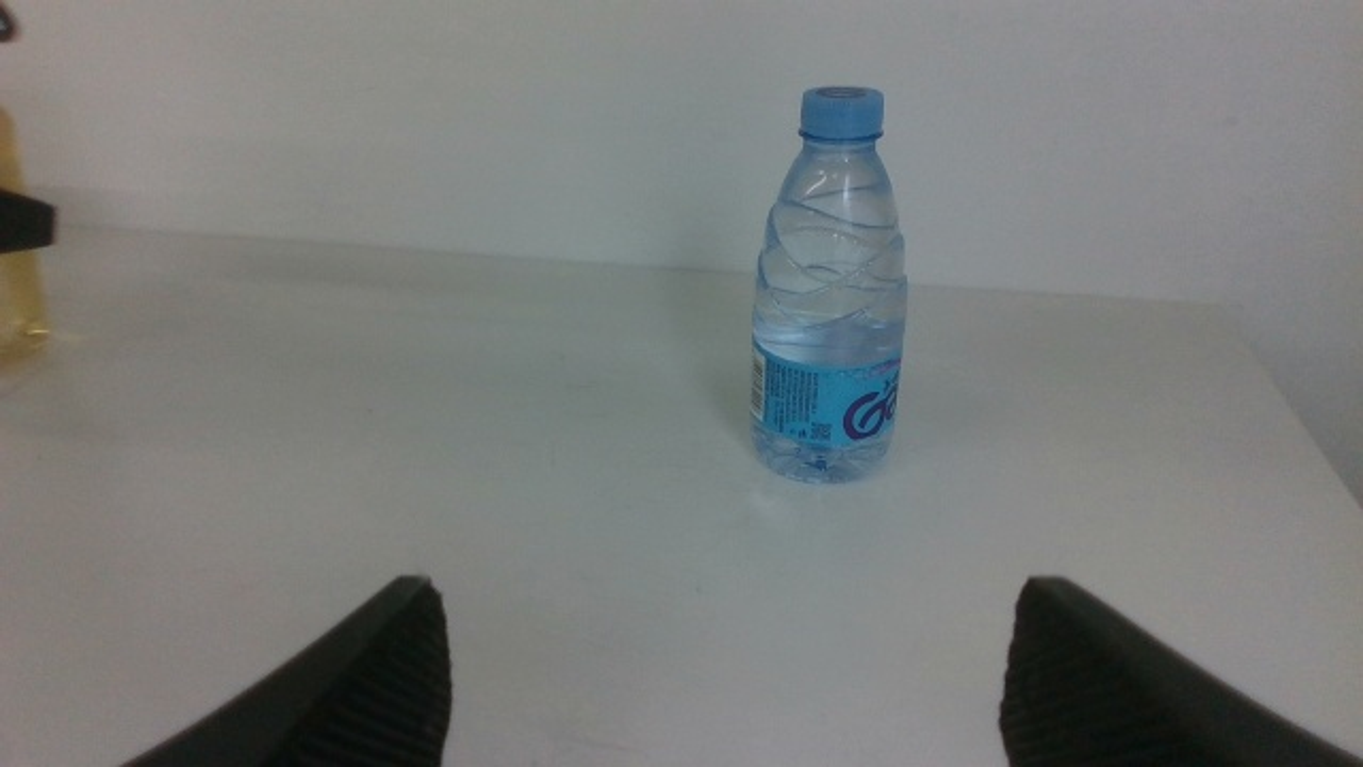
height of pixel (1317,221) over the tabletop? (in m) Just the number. 0.057
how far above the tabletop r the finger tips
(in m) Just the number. 0.164
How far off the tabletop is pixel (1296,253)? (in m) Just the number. 0.037
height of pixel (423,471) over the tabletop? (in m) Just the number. 0.000
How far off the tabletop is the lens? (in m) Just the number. 0.250
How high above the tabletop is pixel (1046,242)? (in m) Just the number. 0.034
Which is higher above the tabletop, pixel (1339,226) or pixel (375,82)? pixel (375,82)
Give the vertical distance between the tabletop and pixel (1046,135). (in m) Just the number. 0.100
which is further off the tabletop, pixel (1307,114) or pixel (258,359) pixel (1307,114)
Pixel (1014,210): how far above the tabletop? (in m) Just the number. 0.053
